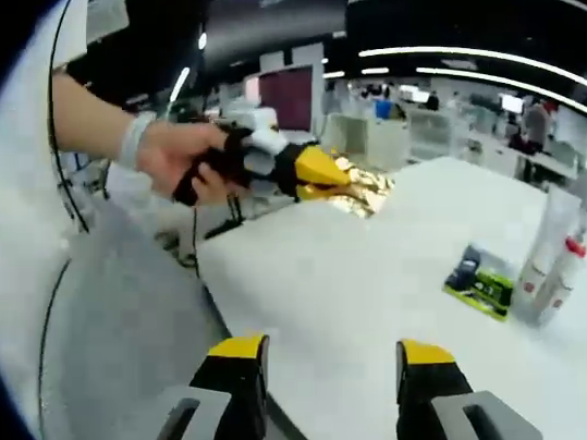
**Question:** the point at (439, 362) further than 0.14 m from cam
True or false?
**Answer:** False

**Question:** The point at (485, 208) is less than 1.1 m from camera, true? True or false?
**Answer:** True

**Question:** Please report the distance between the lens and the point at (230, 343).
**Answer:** Approx. 0.095 m

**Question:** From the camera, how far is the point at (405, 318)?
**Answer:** Approx. 0.254 m

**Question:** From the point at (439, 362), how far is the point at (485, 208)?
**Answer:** Approx. 0.625 m

